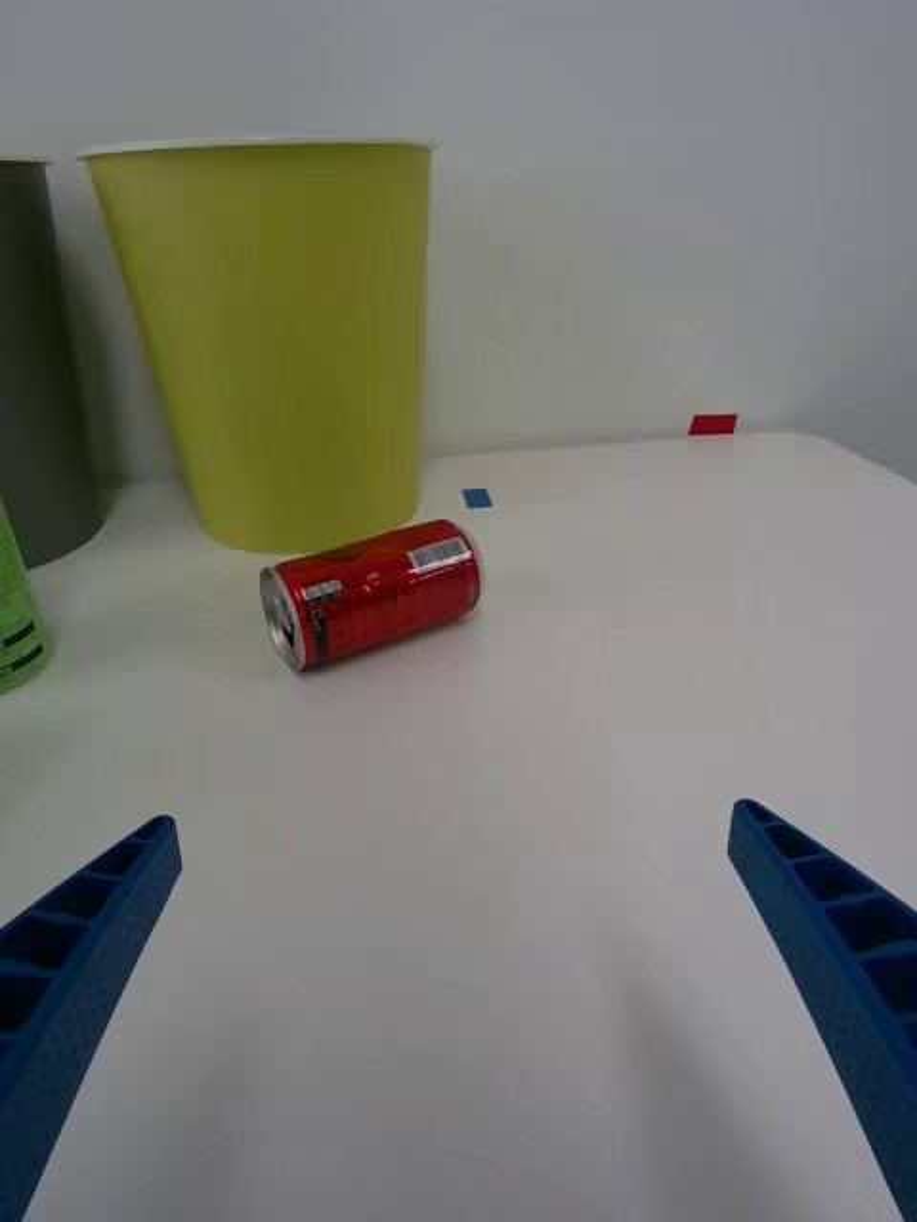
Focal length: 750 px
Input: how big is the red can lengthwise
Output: 11.3 cm.
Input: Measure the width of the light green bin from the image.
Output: 17.3 cm.
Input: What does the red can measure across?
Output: 5.4 cm.
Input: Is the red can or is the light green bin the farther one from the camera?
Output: The light green bin.
